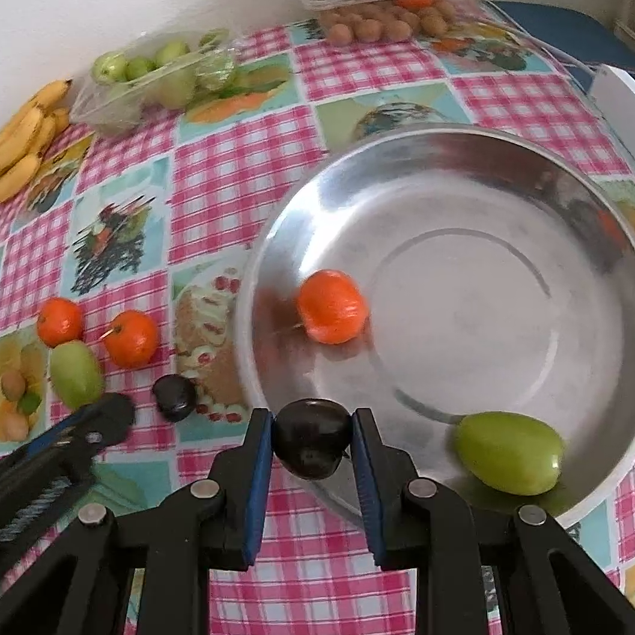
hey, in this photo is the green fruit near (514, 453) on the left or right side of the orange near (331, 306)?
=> right
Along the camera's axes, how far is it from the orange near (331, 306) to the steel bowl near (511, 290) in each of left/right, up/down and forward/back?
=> 10.3 centimeters right, 1.1 centimeters up, 1.2 centimeters forward
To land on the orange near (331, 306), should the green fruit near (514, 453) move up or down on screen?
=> up
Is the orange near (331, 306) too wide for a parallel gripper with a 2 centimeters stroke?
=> yes
